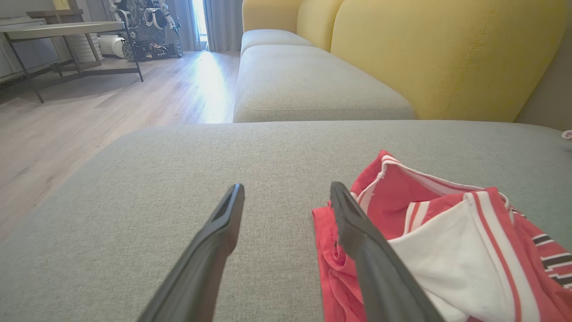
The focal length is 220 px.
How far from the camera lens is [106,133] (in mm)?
1140

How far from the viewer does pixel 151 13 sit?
260.0 cm

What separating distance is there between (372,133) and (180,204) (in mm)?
334

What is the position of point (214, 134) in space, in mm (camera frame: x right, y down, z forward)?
(-130, -64, 398)

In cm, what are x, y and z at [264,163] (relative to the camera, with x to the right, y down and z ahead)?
(-3.0, -0.9, 31.2)

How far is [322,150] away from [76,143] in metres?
1.31

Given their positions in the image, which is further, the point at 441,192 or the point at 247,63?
the point at 247,63

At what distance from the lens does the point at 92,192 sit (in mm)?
270

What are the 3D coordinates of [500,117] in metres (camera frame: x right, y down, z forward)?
(0.663, -0.160, 0.648)

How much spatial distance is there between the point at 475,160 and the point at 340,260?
11.73 inches

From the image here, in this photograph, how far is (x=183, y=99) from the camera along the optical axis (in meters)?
1.59

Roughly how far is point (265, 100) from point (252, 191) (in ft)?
1.40

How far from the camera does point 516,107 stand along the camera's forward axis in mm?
637

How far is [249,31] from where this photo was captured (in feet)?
7.83

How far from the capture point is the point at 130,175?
0.29 m

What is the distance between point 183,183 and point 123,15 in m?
3.57

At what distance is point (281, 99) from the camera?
625 mm

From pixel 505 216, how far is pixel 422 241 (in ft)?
0.22

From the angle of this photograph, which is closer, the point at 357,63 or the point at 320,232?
the point at 320,232

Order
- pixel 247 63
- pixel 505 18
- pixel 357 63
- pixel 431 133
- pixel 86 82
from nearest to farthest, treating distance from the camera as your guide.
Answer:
pixel 431 133 → pixel 505 18 → pixel 247 63 → pixel 357 63 → pixel 86 82

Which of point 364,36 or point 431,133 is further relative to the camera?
point 364,36

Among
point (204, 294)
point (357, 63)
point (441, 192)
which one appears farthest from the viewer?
point (357, 63)

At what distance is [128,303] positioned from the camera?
0.17 m
